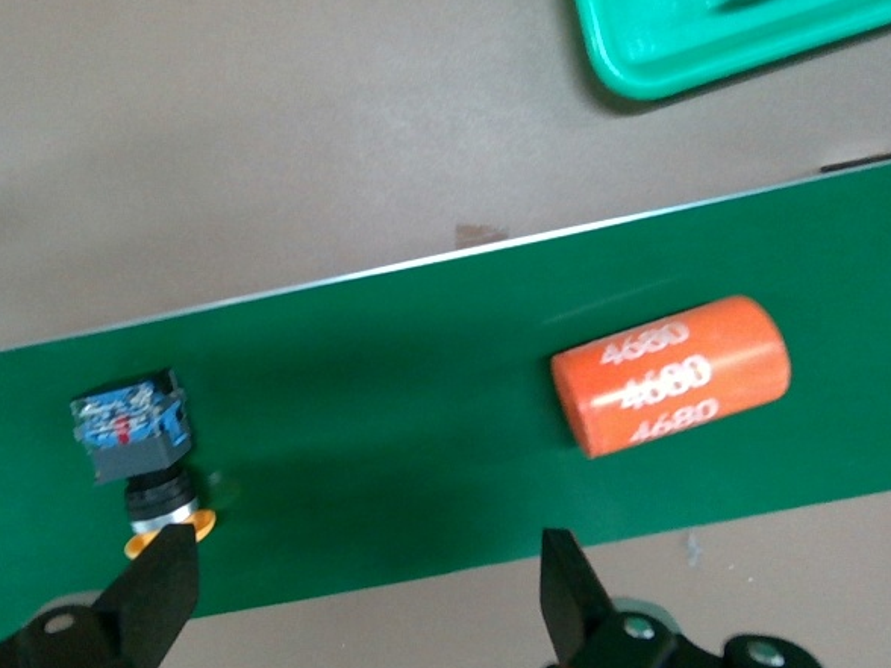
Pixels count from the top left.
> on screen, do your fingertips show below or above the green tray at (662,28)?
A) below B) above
A
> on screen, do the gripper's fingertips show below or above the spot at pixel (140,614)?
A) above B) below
A
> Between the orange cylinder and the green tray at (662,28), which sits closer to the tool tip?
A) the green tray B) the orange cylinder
B
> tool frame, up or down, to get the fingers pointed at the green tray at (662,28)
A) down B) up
B
